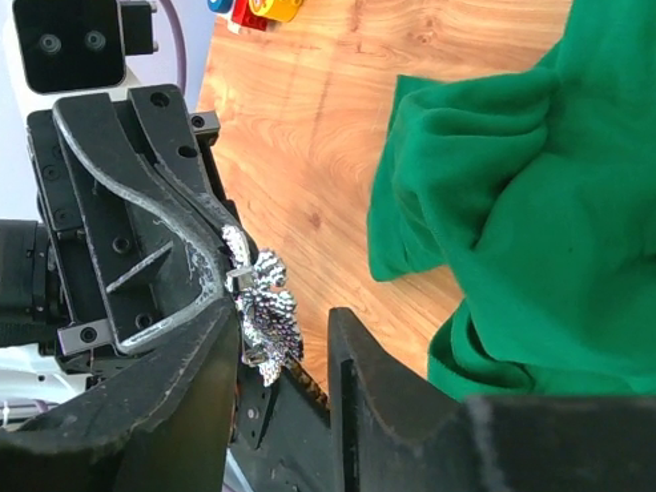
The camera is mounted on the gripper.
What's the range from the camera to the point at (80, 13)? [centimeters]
Around 22.8 centimeters.
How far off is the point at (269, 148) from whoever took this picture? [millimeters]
Around 558 millimeters.
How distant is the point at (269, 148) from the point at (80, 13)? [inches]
Around 13.1 inches.
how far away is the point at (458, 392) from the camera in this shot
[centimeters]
Around 29.6 centimeters.
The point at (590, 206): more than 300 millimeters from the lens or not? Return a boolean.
False
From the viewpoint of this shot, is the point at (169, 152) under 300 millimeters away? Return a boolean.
True
